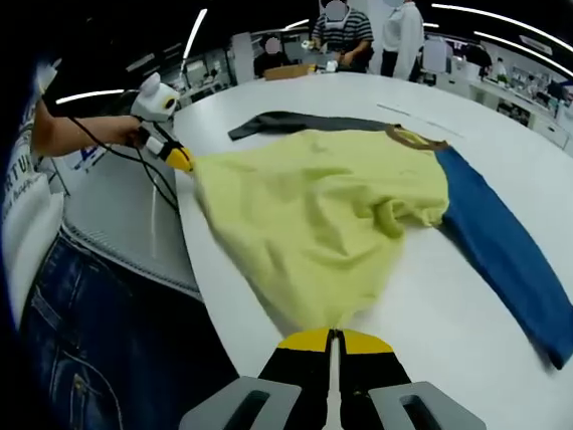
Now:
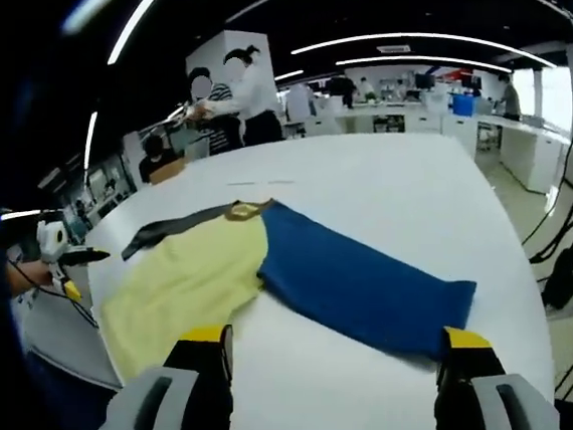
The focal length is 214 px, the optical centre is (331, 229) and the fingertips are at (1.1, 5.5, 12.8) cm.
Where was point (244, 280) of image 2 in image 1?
[416, 209]
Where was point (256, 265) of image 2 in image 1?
[435, 202]
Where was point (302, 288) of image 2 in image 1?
[484, 247]
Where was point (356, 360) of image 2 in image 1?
[509, 334]
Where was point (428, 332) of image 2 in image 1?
[558, 339]
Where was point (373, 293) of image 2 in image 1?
[533, 283]
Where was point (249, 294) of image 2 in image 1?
[419, 224]
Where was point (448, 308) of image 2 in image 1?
[571, 328]
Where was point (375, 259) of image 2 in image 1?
[536, 253]
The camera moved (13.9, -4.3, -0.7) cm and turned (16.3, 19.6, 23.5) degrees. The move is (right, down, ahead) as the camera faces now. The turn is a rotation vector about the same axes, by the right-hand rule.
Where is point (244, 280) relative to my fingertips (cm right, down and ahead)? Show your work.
Match in image 1: (416, 209)
Lens distortion: too large to triangulate
Depth by eye ≈ 25.9 cm
Right of the camera ≈ -11.4 cm
Down from the camera ≈ 6.7 cm
Offset = (right, down, depth) - fingertips = (-11.4, 6.7, 25.9) - (1.1, 5.5, 12.8) = (-12.5, 1.2, 13.1) cm
Between the fingers? no
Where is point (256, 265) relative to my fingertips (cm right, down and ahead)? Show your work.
Match in image 1: (435, 202)
Lens distortion: too large to triangulate
Depth by eye ≈ 27.9 cm
Right of the camera ≈ -10.3 cm
Down from the camera ≈ 4.9 cm
Offset = (right, down, depth) - fingertips = (-10.3, 4.9, 27.9) - (1.1, 5.5, 12.8) = (-11.4, -0.6, 15.1) cm
Between the fingers? no
